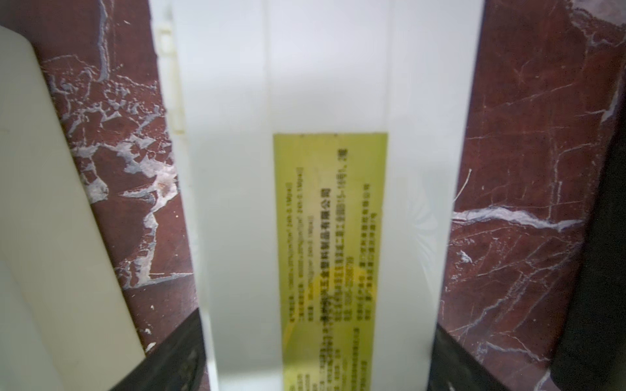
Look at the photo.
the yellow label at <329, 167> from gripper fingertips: 68 millimetres
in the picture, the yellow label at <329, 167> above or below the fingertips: above
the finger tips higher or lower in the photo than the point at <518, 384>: higher
